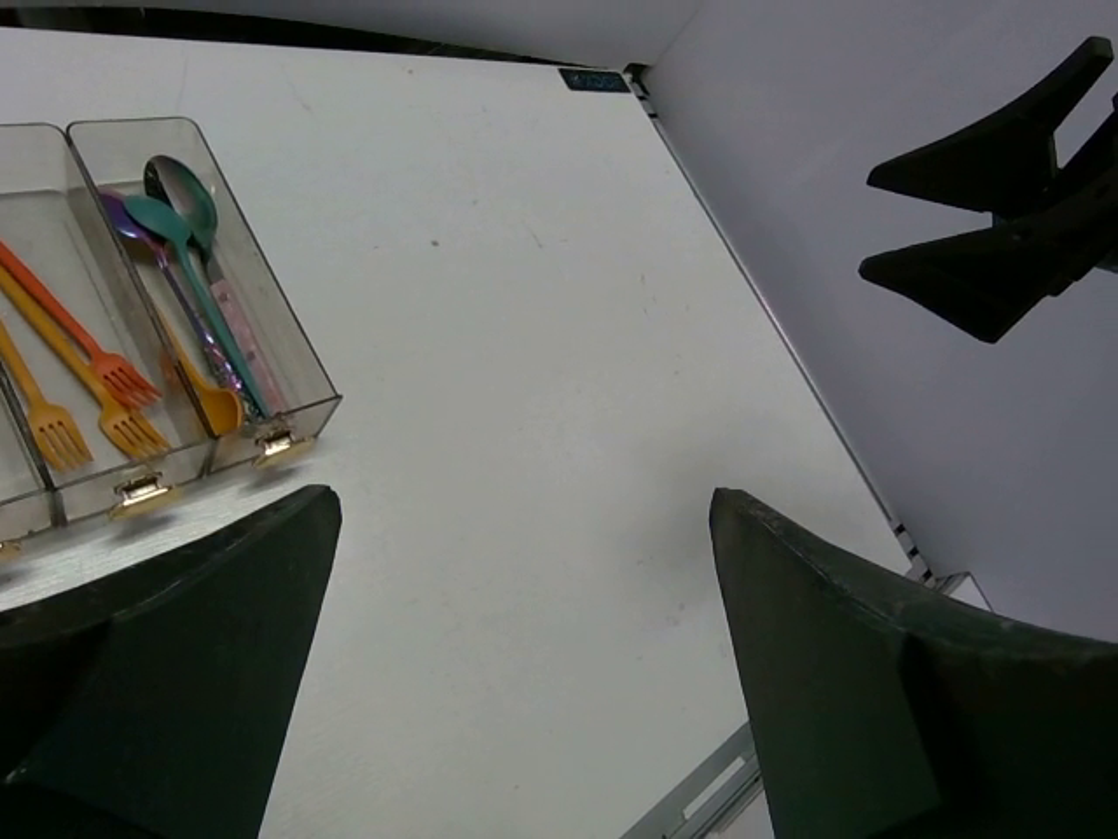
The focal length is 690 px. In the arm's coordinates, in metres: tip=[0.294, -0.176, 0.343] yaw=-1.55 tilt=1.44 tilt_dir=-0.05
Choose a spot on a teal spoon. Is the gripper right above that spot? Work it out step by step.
Teal spoon: pixel (149, 214)
Going straight down, the gripper lands at: (253, 703)
Gap right in the picture ≈ -0.136 m
Gap up in the picture ≈ 0.289 m
Picture right, in the arm's axes = (cos(yaw), sin(yaw)) = (cos(-1.55), sin(-1.55)) = (0.021, -1.000)
Picture up, in the arm's axes = (-sin(yaw), cos(yaw)) = (1.000, 0.021)
Move = gap right × picture right + gap up × picture up = -0.136 × (0.021, -1.000) + 0.289 × (1.000, 0.021) = (0.286, 0.142) m
New position = tip + move = (0.294, -0.176) + (0.286, 0.142) = (0.580, -0.034) m
Distance to move = √(0.286² + 0.142²) = 0.319 m
Lined up (within 0.02 m)? 0.319 ≥ 0.02, so no
